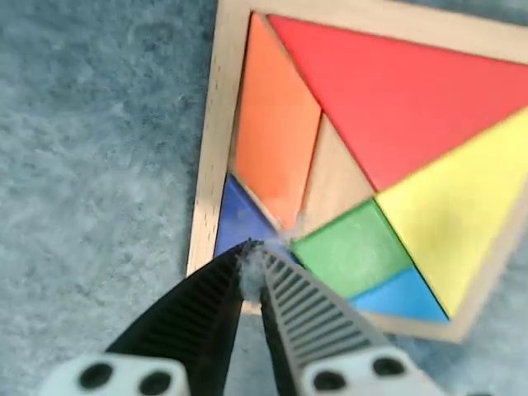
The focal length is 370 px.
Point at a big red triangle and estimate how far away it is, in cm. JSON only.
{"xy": [404, 102], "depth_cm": 11.8}
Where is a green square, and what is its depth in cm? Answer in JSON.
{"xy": [356, 252], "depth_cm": 13.9}
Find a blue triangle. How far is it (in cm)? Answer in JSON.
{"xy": [404, 296], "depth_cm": 14.8}
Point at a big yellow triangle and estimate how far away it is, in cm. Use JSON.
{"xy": [448, 210], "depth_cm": 13.4}
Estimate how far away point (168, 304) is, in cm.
9.6
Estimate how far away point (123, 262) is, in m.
0.150
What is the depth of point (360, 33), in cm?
11.0
